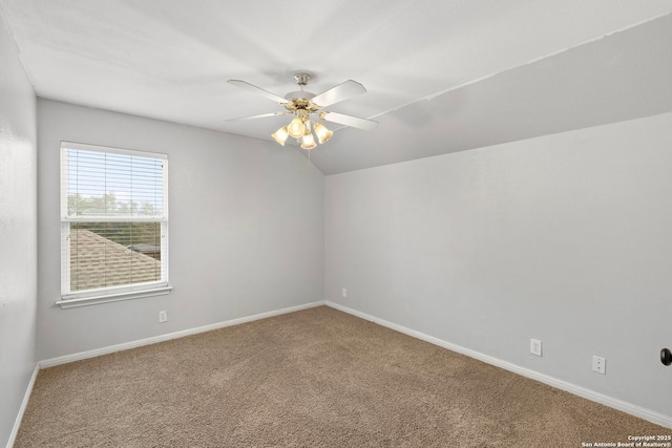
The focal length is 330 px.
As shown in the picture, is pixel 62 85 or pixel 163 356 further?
pixel 163 356

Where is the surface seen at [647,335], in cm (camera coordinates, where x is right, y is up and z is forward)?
(207, -74, 219)

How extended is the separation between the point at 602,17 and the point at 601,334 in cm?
207

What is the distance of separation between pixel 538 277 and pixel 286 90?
8.40ft

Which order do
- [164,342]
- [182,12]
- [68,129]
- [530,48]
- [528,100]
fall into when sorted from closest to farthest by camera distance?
1. [182,12]
2. [530,48]
3. [528,100]
4. [68,129]
5. [164,342]

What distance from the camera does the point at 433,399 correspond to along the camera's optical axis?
2428 mm

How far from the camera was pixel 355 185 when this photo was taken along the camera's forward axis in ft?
14.6

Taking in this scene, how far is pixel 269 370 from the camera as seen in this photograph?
2.87 m

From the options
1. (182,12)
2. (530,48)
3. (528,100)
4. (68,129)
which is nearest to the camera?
(182,12)

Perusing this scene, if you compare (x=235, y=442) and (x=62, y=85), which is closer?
(x=235, y=442)

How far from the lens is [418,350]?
3.31m

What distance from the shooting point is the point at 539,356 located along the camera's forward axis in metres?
2.71

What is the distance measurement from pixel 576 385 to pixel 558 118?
203 cm

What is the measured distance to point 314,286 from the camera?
4.87 meters

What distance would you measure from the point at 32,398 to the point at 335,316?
118 inches

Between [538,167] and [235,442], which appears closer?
[235,442]

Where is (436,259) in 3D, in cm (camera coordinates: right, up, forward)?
(107, -38, 351)

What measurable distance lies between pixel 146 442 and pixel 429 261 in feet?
9.31

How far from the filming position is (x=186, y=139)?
364cm

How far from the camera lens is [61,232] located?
2939 millimetres

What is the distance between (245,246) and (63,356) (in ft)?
6.50

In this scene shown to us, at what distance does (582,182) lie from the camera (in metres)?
2.46

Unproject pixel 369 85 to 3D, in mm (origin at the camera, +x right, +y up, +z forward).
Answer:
(254, 1064, 2523)
